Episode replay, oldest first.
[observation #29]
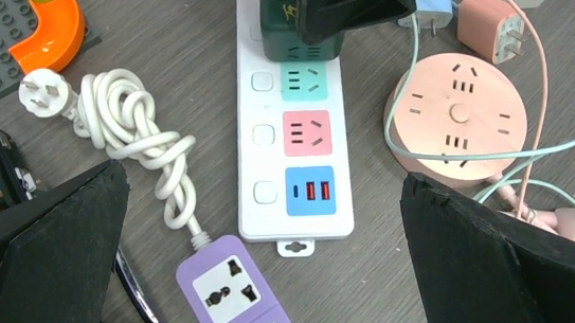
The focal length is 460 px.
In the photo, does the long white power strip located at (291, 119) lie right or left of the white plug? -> Right.
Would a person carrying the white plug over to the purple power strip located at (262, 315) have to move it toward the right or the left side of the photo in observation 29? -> Right.
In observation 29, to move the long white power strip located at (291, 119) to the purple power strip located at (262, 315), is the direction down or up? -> Down.
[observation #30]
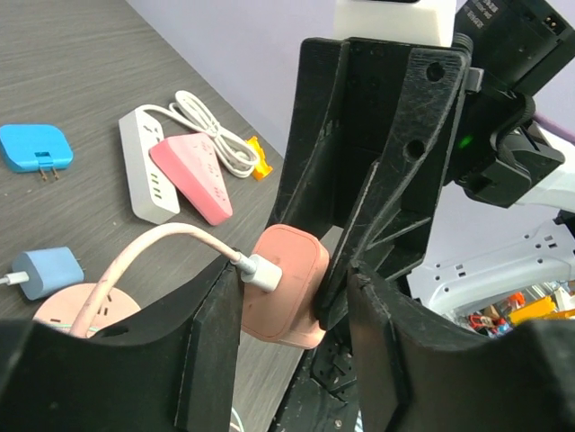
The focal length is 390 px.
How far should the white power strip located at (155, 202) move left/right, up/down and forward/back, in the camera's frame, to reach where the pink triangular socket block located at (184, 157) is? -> 1.9 cm to the right; 6.2 cm up; 5.3 cm forward.
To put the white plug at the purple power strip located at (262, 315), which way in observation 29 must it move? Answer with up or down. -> Down.
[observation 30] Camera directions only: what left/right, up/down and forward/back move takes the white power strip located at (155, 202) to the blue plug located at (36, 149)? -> 12.2 cm to the left; 5.9 cm up; 2.9 cm back.
